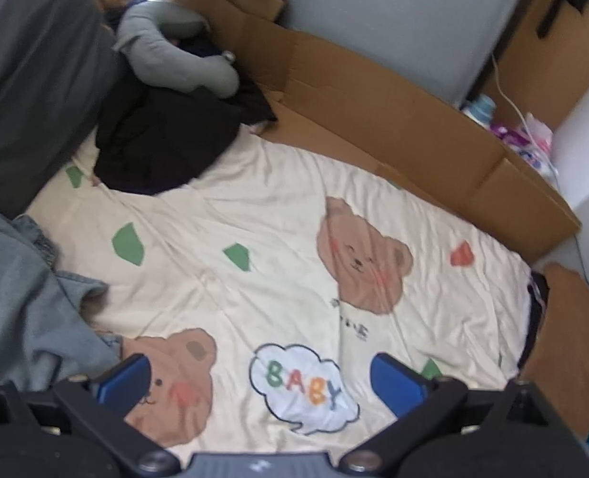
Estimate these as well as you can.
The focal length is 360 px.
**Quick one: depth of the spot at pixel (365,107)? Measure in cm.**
approx. 75.9 centimeters

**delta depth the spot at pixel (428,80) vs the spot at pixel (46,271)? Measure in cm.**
approx. 23.9 centimeters

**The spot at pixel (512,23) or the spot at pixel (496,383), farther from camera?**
the spot at pixel (512,23)

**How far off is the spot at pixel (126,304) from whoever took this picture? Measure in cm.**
approx. 50.1 centimeters

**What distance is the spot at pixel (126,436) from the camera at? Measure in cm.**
approx. 6.0 centimeters

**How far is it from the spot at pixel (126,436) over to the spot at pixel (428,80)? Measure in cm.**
approx. 79.2 centimeters

